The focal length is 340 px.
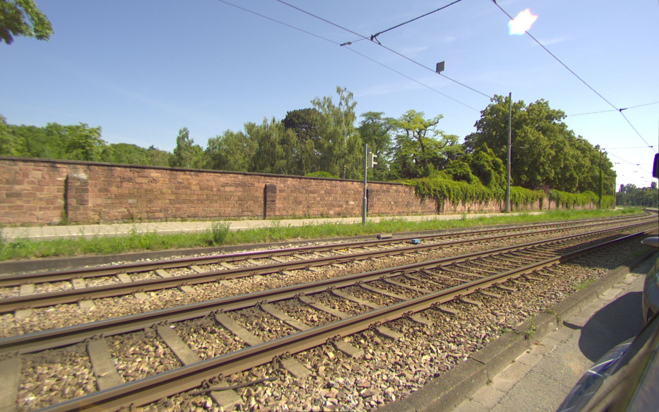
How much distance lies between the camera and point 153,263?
6.67m

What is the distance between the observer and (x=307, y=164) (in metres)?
44.4

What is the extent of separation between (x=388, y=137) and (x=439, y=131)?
1301 inches

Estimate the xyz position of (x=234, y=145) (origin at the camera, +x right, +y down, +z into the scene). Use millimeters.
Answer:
(-16779, -10079, 63198)

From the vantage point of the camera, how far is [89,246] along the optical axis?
6.94 meters

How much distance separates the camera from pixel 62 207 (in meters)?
11.1

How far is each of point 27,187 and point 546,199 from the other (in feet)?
168

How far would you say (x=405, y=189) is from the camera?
22.7m

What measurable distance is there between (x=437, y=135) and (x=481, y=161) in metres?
14.8

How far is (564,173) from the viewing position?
63.8 metres

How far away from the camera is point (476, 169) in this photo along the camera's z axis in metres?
31.9

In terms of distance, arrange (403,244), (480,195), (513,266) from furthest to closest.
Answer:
(480,195)
(403,244)
(513,266)

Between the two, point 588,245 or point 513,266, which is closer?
point 513,266

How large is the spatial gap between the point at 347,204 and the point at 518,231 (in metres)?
8.80

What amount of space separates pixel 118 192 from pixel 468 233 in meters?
13.8

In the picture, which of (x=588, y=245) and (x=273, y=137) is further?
(x=273, y=137)

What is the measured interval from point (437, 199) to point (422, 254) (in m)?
17.2

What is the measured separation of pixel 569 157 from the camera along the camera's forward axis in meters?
55.1

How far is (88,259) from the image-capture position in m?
6.63

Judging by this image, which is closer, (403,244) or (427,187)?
(403,244)

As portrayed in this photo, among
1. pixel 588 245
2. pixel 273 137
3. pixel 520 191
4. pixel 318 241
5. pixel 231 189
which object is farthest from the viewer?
pixel 273 137

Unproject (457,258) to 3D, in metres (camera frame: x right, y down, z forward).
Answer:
(3.17, 1.30, 8.18)

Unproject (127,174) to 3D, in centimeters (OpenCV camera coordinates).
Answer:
(-712, -93, 1224)
